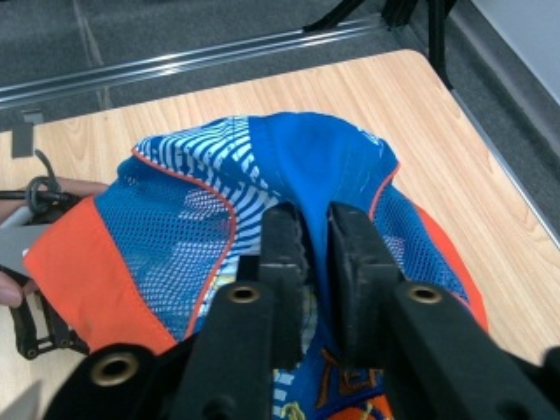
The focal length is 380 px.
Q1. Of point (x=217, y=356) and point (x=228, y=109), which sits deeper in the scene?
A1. point (x=228, y=109)

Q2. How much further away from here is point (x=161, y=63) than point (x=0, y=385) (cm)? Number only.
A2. 94.7

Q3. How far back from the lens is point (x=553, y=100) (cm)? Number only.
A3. 129.8

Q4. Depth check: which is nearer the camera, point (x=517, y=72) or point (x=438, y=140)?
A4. point (x=438, y=140)

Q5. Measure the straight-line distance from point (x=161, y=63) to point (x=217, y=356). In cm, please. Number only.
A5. 136.0

